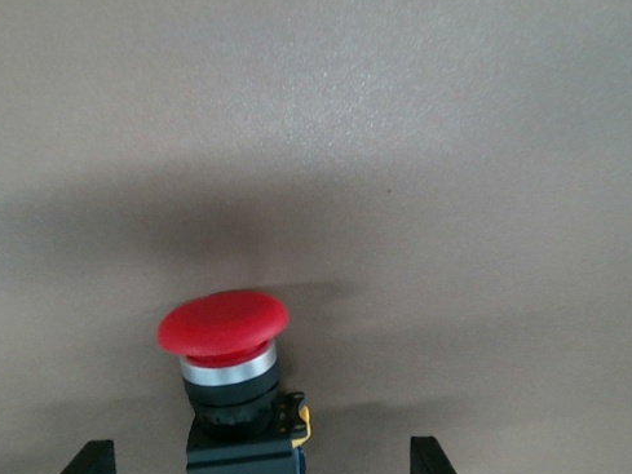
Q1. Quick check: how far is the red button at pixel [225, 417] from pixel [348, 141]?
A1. 0.093 m.

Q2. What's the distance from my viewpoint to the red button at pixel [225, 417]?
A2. 0.146 m.

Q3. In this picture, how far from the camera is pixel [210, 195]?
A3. 0.160 m.

